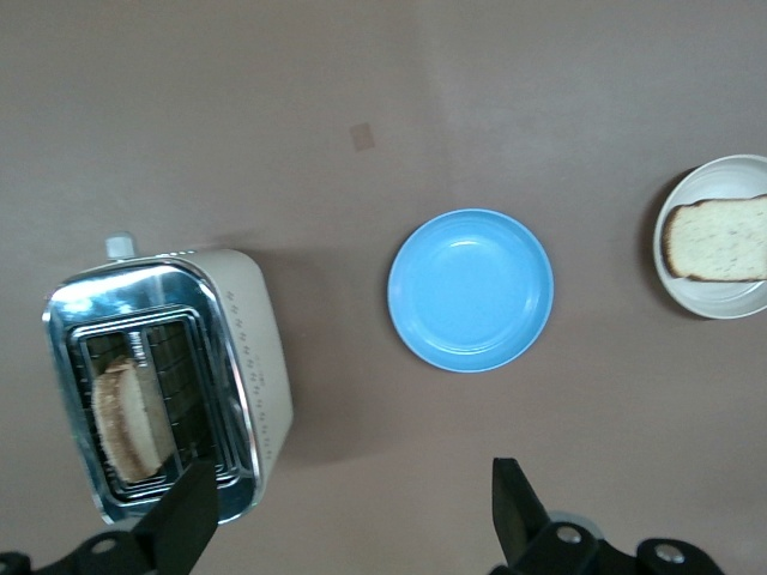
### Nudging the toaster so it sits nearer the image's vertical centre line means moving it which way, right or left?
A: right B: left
A: right

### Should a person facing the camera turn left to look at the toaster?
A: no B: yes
A: no

